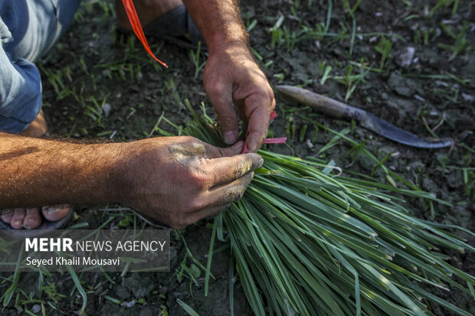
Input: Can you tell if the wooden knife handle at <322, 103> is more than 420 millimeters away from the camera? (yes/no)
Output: Yes
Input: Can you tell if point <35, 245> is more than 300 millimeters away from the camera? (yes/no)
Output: Yes
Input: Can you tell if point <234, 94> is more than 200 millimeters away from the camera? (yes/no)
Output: Yes
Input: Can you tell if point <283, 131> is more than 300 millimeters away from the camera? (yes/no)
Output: Yes
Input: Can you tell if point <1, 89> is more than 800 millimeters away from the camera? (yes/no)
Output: No
